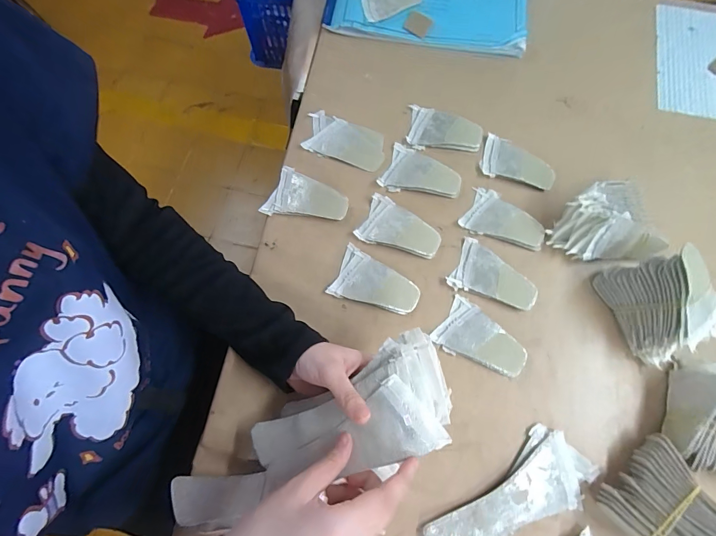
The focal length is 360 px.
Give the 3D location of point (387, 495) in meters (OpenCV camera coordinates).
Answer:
(0.021, 0.162, 0.258)

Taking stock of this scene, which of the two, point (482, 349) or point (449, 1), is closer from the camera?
point (482, 349)

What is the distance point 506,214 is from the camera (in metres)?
0.44

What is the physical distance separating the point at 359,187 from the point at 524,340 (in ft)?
0.86

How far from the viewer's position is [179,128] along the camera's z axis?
1.31 meters

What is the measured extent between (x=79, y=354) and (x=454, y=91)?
1.671 ft

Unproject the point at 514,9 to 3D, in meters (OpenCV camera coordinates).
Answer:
(0.221, -0.365, 0.512)

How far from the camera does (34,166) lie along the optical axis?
242 mm

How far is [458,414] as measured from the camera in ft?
1.24

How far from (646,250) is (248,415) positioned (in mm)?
470

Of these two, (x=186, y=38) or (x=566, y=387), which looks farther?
(x=186, y=38)

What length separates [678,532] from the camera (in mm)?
311

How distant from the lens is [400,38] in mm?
522

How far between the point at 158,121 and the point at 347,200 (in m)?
1.19

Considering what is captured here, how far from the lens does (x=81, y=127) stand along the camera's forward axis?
292 millimetres

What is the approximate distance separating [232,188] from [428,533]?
1.13 m

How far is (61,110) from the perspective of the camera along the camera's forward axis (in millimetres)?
276

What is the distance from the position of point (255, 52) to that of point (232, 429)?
30.41 inches

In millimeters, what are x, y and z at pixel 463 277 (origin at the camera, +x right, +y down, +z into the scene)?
(122, 11, 418)

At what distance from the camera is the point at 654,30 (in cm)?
51.0

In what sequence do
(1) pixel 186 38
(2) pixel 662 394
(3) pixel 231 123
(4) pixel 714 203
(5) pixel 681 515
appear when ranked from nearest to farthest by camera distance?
(5) pixel 681 515 < (2) pixel 662 394 < (4) pixel 714 203 < (3) pixel 231 123 < (1) pixel 186 38

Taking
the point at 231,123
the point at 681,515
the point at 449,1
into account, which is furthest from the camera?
the point at 231,123

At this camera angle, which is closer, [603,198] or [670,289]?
[670,289]
